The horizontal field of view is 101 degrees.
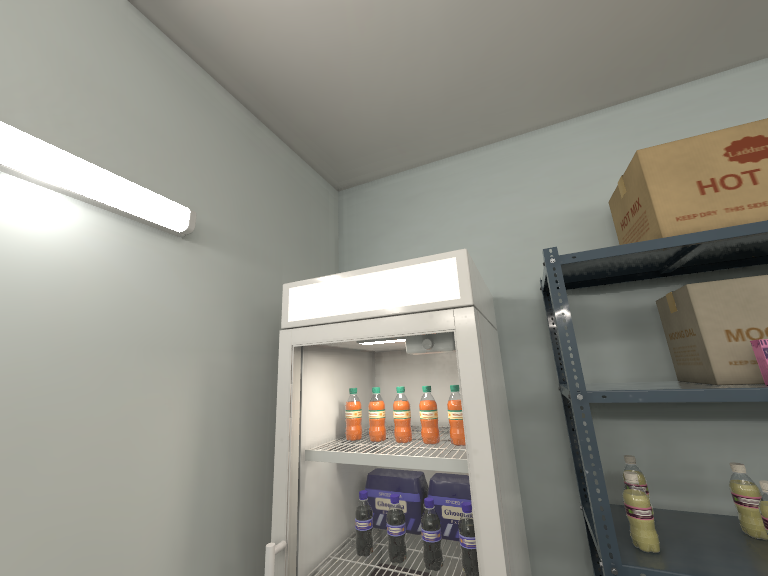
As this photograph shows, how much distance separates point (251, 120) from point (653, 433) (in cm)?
186.8

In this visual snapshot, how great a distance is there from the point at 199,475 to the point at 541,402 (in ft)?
3.829

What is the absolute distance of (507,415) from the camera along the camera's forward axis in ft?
3.776

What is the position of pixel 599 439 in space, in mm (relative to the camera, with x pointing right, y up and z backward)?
(759, -534, -1111)

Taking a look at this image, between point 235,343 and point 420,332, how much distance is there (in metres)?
0.641

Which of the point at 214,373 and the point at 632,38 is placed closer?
the point at 214,373

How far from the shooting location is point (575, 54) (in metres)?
1.109

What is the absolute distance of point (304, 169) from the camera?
1.578 metres

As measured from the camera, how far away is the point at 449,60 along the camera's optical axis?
1.109 metres

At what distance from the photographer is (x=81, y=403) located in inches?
26.48

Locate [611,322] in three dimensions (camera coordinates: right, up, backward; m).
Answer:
(0.846, -0.128, -1.172)

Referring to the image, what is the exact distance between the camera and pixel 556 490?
1129 mm

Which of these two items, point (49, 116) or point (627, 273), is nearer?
point (49, 116)

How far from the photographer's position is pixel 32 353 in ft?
2.025

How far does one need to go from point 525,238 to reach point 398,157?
73.6 centimetres

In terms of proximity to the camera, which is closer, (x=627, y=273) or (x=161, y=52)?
(x=161, y=52)

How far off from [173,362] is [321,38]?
1.085 m

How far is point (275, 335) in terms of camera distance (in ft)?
4.016

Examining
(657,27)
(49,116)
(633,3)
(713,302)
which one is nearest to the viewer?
(49,116)

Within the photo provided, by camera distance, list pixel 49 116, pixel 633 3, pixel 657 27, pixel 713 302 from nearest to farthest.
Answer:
1. pixel 49 116
2. pixel 713 302
3. pixel 633 3
4. pixel 657 27

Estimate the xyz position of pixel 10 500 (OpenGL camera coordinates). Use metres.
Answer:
(-0.669, -0.380, -0.565)

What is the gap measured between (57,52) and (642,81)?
1.847 metres

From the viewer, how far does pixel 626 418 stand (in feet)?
3.587
